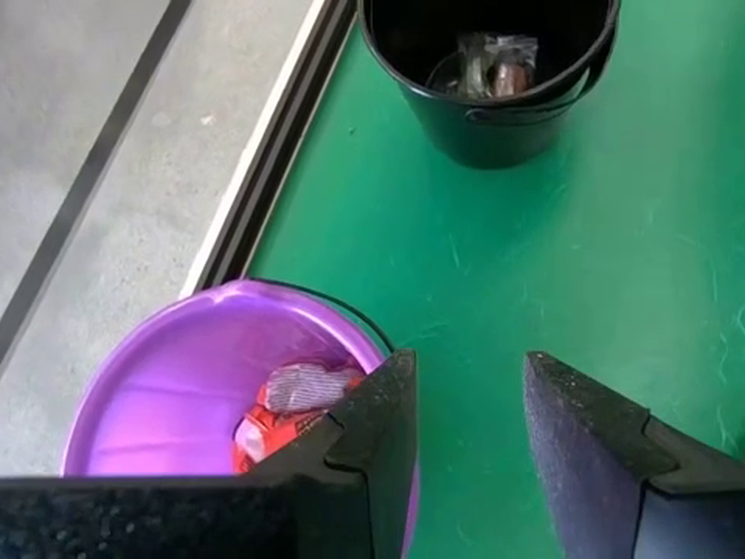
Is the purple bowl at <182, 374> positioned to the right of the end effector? No
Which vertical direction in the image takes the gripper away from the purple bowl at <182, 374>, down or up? up
